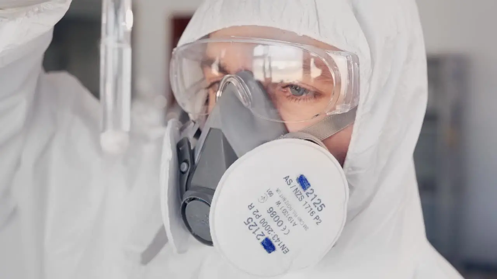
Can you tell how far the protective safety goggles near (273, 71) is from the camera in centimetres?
51.0

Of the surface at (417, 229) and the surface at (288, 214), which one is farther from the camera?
surface at (417, 229)

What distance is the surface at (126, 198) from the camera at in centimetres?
56.5

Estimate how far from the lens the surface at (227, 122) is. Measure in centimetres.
51.4

